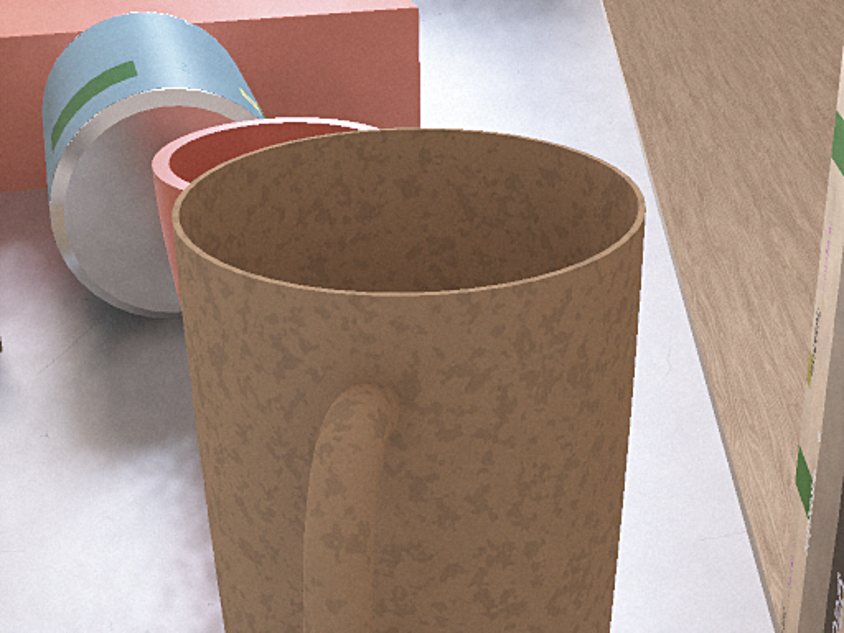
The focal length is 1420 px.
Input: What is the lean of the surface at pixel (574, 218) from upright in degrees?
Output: 1
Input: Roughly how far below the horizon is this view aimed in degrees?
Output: 25
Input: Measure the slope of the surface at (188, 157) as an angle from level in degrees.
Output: 88
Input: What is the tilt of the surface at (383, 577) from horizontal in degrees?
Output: 88
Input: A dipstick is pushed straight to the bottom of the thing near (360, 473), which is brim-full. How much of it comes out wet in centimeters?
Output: 9.6
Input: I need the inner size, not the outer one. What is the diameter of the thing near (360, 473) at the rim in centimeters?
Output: 8.0
